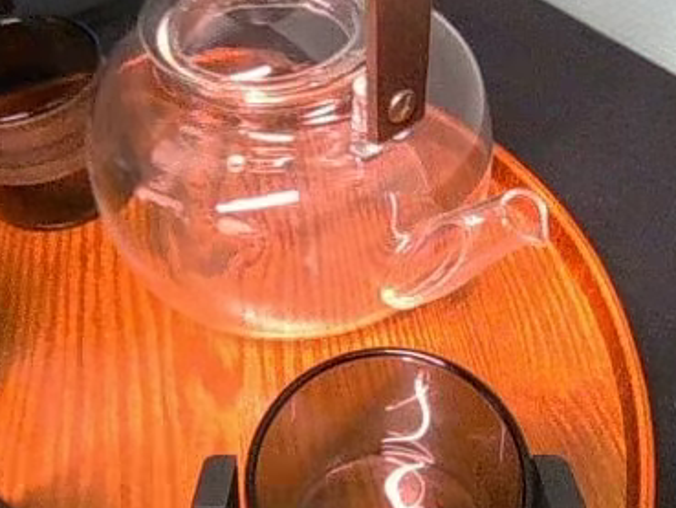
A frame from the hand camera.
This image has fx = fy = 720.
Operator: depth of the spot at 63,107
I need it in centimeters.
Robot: ~26.3 centimeters
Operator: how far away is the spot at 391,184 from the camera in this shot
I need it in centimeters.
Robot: ~21.3 centimeters
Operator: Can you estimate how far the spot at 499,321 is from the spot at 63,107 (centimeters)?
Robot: ~17.6 centimeters
